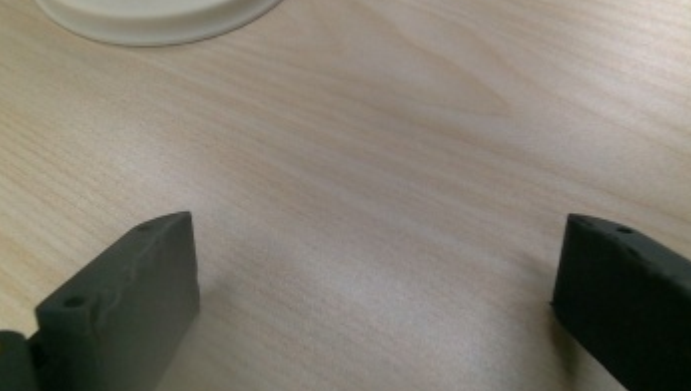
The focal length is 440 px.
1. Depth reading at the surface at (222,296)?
4.0 inches.
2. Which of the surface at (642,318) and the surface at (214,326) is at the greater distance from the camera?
The surface at (214,326).
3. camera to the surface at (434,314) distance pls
4.0 inches.
